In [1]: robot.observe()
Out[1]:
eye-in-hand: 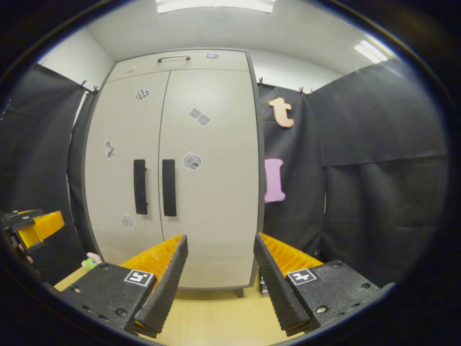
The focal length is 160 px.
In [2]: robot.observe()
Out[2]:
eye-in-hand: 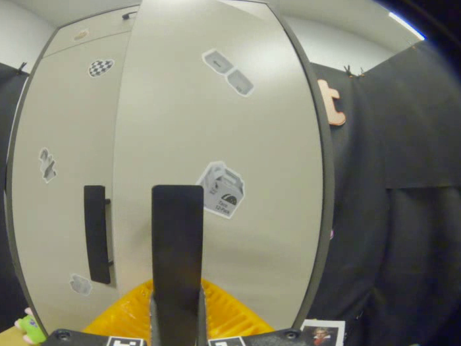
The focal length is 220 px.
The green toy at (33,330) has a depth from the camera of 9.2 in.
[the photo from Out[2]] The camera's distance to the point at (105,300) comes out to 8.9 in.
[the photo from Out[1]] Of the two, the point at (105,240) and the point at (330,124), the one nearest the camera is the point at (105,240).
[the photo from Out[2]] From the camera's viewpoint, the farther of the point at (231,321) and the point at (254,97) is the point at (254,97).
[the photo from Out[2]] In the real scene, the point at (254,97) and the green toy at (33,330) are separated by 34.1 in, point to point.
